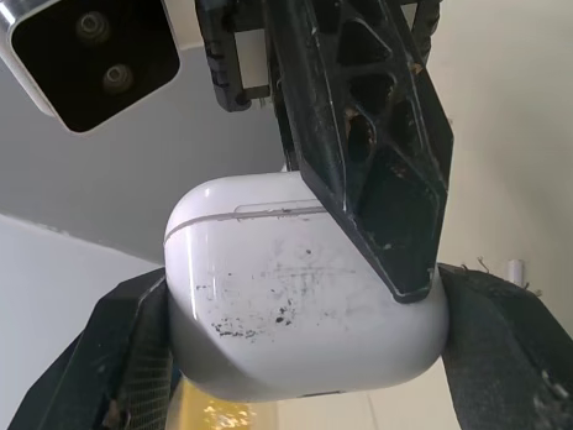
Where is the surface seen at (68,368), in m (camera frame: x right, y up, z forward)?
(-0.030, -0.021, 0.063)

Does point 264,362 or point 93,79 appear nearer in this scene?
point 264,362

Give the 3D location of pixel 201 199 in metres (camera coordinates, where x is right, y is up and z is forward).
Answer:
(-0.016, 0.003, 0.092)

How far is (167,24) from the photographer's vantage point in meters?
0.14

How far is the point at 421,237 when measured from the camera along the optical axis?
82 millimetres

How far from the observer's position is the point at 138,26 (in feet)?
0.44

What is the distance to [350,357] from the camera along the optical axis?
3.29 inches

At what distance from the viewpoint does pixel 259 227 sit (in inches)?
3.47

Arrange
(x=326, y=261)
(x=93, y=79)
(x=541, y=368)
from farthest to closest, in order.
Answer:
(x=93, y=79)
(x=326, y=261)
(x=541, y=368)

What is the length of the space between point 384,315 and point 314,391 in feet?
0.07

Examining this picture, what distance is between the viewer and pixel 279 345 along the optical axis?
3.23 inches

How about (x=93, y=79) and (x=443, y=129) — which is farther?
(x=93, y=79)

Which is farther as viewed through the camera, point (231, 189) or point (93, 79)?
point (93, 79)

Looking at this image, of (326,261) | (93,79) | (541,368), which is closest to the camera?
(541,368)

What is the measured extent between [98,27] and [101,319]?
88 mm

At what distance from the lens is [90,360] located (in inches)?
2.53

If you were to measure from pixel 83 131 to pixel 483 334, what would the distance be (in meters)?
0.12

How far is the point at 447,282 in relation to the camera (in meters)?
0.09

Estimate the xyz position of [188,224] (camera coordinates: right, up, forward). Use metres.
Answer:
(-0.018, -0.002, 0.089)

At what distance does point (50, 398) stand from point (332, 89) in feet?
0.22

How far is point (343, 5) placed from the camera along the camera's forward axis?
93 mm

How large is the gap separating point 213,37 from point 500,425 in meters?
0.11

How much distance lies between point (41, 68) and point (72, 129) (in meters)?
0.02
